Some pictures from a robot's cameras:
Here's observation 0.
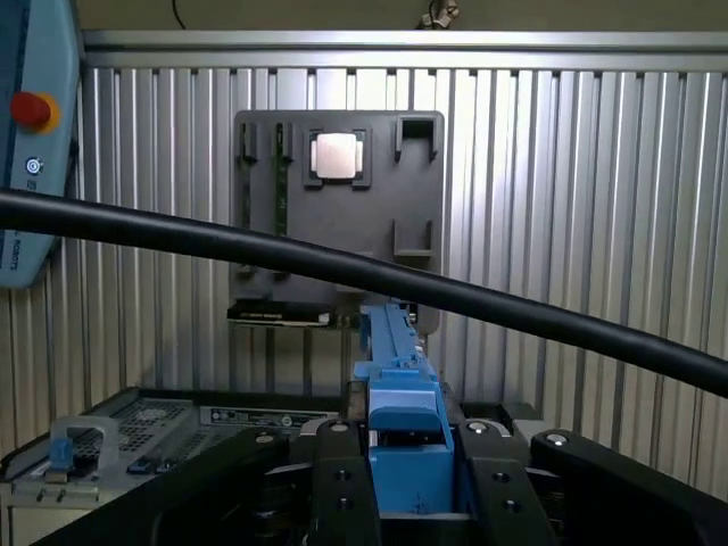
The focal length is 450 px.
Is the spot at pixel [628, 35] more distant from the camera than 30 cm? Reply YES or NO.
YES
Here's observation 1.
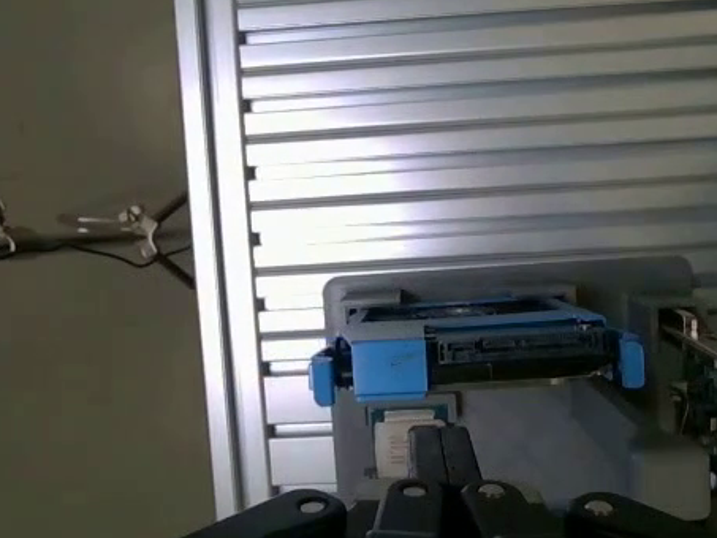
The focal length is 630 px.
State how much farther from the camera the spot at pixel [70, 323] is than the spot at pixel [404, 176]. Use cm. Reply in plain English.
Roughly 95.1 cm.
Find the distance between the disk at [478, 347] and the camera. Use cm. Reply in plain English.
That's 22.0 cm.
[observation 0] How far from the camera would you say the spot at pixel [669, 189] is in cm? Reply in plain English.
Around 43.7 cm.
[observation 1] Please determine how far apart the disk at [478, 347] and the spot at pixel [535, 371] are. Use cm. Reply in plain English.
Straight line: 2.2 cm.
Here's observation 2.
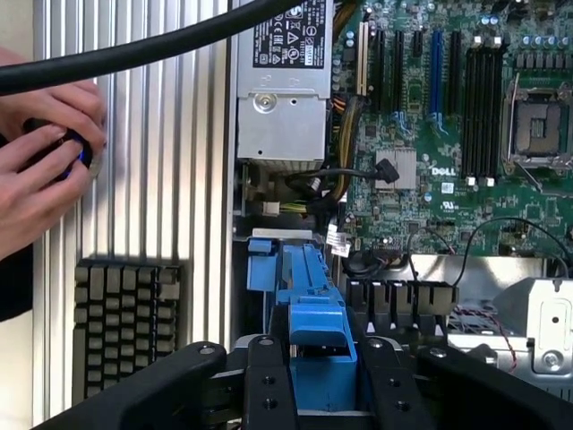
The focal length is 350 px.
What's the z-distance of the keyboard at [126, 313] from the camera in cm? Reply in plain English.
Looks like 39.7 cm.
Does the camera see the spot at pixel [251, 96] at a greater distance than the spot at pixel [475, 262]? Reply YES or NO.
NO
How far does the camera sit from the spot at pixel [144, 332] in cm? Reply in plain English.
It's about 39.6 cm away.
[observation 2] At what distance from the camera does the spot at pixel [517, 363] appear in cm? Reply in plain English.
Its depth is about 31.8 cm.
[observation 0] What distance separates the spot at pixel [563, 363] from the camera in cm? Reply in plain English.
It's about 45.4 cm away.
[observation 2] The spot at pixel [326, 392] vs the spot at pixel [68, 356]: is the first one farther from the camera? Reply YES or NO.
NO
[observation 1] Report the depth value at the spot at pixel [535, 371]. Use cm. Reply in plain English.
It's about 21.8 cm away.
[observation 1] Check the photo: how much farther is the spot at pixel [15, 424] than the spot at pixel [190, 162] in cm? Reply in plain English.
Around 97.2 cm deeper.
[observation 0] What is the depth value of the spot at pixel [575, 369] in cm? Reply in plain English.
Roughly 45.3 cm.
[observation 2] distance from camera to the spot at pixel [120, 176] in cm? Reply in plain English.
Maybe 42.9 cm.
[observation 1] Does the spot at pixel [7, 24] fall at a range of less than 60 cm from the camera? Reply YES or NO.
NO
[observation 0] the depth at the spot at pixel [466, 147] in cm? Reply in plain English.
Close to 44.1 cm.
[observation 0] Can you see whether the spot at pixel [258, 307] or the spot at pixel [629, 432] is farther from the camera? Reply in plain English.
I think the spot at pixel [629, 432].
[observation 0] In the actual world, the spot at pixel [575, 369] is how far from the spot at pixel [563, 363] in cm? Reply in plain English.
That's roughly 1.2 cm.
